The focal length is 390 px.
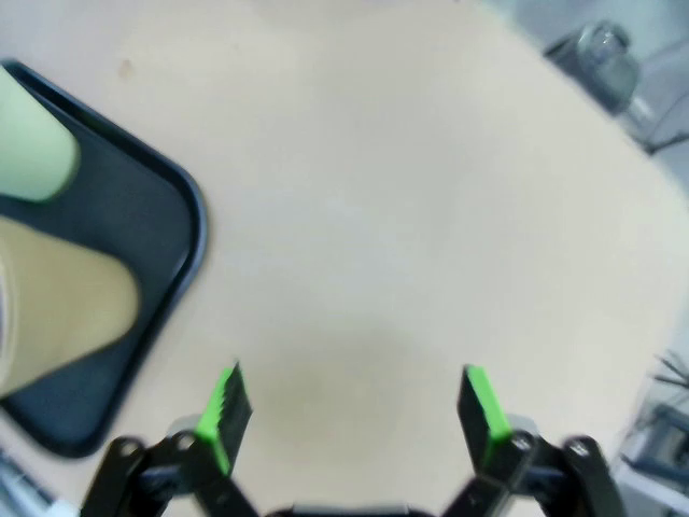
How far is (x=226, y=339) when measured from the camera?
0.265 m

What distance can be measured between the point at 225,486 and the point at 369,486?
23.7 cm

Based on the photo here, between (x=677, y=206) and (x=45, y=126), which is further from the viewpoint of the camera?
(x=677, y=206)

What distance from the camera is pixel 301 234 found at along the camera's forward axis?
0.274m

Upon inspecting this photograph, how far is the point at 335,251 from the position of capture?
0.908ft

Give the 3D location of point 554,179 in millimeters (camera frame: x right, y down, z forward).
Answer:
(178, -77, 303)

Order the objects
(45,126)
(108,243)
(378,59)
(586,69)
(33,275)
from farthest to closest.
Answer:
(586,69)
(378,59)
(108,243)
(45,126)
(33,275)

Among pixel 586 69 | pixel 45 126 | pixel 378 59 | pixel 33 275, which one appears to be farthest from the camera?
pixel 586 69

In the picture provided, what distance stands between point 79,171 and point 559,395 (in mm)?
442

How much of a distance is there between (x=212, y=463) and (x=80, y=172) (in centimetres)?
27.1

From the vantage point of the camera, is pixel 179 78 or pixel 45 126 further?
pixel 179 78

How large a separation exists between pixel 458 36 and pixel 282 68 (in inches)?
6.27

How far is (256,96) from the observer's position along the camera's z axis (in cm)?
27.3

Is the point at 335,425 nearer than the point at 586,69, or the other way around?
the point at 335,425

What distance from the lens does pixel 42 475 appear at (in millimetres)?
234

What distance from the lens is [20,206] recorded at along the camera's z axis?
23.7cm

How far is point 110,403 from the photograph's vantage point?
9.56 inches

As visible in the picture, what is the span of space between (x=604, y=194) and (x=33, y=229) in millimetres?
502

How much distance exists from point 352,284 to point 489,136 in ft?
0.545

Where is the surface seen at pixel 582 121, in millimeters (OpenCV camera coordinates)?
(224, -142, 312)

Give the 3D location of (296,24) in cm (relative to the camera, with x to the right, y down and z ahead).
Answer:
(-4.5, -20.3, 27.9)

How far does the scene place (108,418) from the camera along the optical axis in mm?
240

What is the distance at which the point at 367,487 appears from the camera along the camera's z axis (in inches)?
10.83
